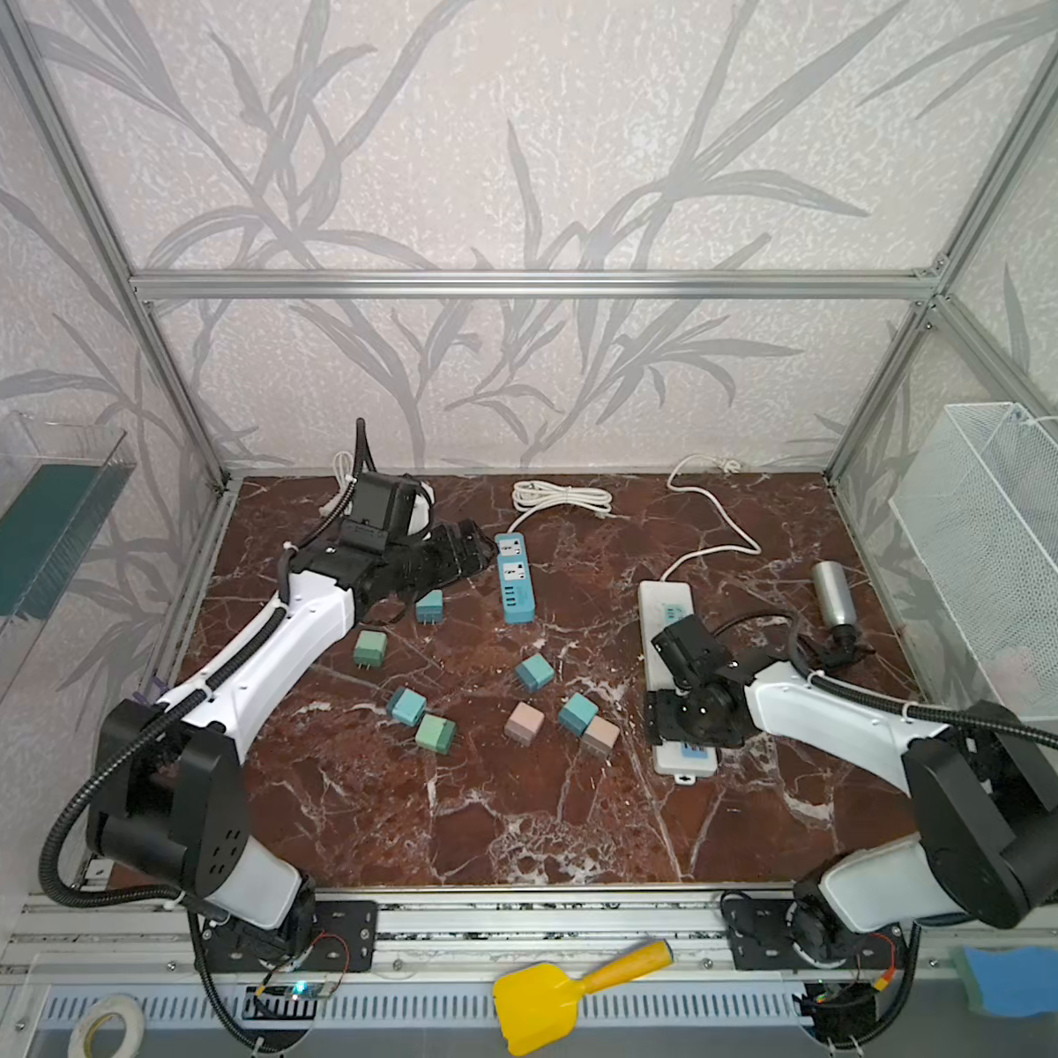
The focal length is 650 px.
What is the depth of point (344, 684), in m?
0.97
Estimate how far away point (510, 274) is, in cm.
98.0
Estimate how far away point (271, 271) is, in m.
0.97
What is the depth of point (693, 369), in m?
1.13
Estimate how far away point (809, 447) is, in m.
1.26
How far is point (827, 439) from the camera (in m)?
1.24
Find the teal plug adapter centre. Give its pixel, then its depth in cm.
(536, 671), 95.9 cm
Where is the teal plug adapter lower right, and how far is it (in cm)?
(579, 711), 91.8 cm
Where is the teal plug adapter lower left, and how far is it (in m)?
(408, 705), 0.925 m
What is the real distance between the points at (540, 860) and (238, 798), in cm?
48.0
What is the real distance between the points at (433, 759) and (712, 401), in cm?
77.9
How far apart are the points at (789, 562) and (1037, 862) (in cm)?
71.2
